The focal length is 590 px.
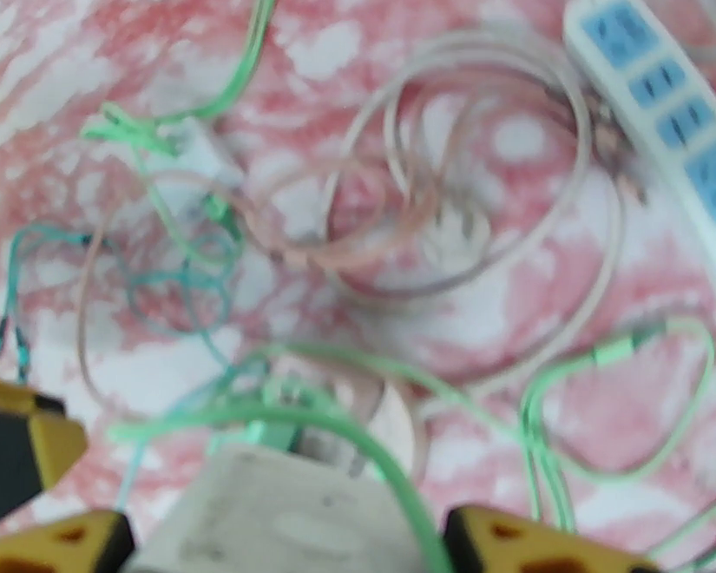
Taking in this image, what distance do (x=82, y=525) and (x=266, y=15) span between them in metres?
0.36

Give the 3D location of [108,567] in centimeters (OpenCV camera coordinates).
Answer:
(-3.7, 4.4, 7.4)

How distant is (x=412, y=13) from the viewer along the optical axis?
0.33 metres

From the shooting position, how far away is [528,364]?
0.939 feet

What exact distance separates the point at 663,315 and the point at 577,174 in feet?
0.28

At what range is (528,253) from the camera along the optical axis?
29.2cm

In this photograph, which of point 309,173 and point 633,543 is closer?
point 633,543

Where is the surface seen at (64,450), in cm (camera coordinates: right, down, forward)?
(-13.0, 7.6, 23.0)

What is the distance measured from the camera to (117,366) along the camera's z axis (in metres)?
0.39

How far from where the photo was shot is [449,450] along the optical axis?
29.8cm

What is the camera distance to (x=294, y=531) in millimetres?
92

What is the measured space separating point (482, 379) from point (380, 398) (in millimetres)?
54

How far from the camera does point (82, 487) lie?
0.39 metres

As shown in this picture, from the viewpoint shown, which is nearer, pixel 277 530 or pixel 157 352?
pixel 277 530

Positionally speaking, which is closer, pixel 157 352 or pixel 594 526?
pixel 594 526

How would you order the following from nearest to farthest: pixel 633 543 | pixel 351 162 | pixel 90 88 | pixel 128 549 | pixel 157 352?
pixel 128 549, pixel 633 543, pixel 351 162, pixel 157 352, pixel 90 88

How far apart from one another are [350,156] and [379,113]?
0.103 feet

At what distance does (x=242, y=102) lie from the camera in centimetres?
36.6

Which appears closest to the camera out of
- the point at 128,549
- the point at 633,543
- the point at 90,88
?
the point at 128,549

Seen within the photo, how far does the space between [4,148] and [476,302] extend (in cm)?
45.3

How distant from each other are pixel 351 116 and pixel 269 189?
67 mm

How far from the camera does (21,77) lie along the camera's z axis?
0.47 m

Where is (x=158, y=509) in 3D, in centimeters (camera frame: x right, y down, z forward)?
(-13.4, 15.5, 36.1)
